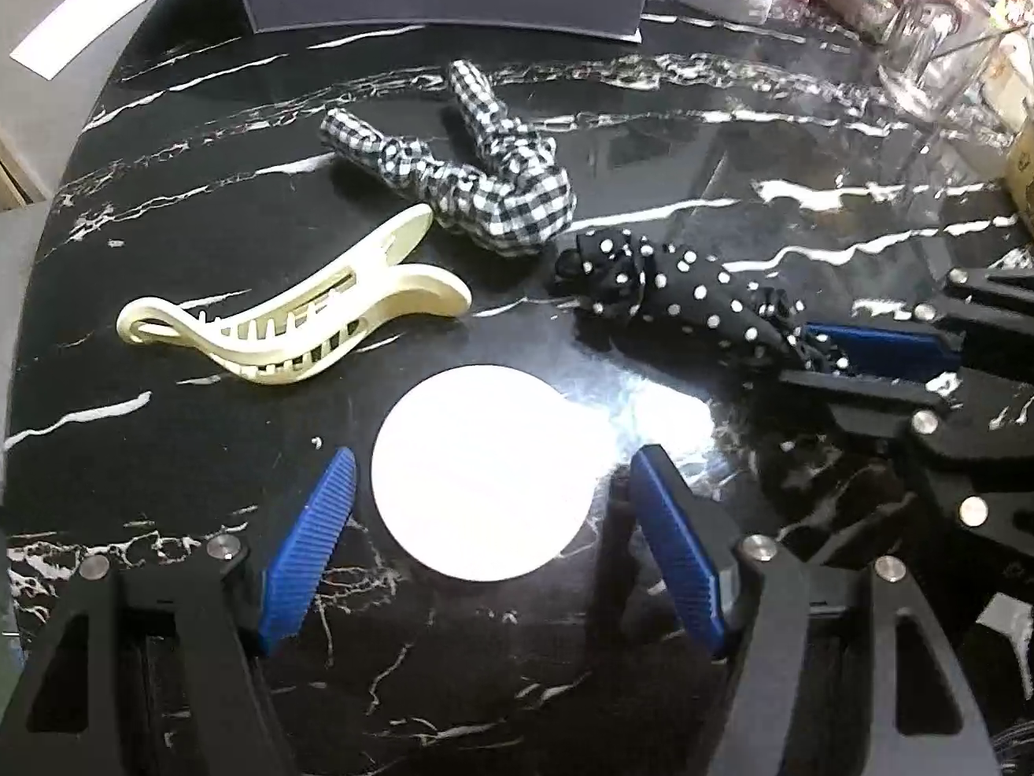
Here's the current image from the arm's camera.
- required jaw opening for the round pink-and-white container (millimeters): 50
- camera depth of the round pink-and-white container (millimeters): 103
